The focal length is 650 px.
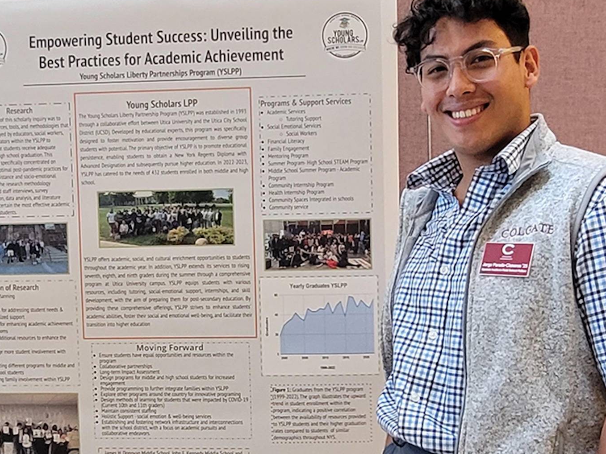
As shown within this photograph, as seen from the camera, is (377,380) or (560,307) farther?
(377,380)

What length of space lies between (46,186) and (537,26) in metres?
1.18

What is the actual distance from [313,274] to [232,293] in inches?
7.6

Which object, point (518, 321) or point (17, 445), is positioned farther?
point (17, 445)

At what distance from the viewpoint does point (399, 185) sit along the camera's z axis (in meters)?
1.49

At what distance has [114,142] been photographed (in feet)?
4.90

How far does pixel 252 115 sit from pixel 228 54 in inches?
5.8

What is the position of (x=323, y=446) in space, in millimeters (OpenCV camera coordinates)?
(48, 509, 1495)

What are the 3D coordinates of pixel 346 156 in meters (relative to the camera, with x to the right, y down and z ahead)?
(0.10, -0.16, 1.47)

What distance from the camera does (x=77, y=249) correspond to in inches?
59.6

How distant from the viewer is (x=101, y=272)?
151 centimetres

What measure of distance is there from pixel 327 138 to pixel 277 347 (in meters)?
0.49

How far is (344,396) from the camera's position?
1485 millimetres

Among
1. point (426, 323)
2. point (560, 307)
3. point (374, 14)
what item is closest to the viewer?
point (560, 307)

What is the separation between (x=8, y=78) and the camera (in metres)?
1.50

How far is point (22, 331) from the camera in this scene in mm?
1526

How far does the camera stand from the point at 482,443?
2.81ft

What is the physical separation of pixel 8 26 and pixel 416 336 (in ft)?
3.87

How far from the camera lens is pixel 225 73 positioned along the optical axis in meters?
1.47

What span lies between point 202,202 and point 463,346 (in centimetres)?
79

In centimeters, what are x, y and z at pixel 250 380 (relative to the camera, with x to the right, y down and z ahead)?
(-12, 36, 149)

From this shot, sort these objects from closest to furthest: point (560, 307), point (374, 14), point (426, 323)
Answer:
1. point (560, 307)
2. point (426, 323)
3. point (374, 14)

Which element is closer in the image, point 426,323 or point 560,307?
point 560,307
